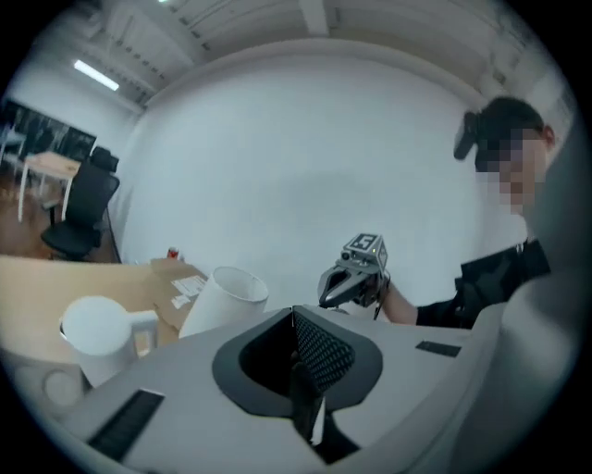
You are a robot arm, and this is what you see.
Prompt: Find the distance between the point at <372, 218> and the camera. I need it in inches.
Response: roughly 18.8 inches

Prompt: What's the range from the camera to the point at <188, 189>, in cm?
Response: roughly 71.7 centimetres

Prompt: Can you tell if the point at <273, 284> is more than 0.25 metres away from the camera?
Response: yes

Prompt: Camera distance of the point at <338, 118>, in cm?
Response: roughly 54.0 centimetres

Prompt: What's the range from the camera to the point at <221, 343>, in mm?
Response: roughly 56 millimetres

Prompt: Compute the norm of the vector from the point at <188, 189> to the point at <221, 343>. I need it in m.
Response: roughly 0.973 metres

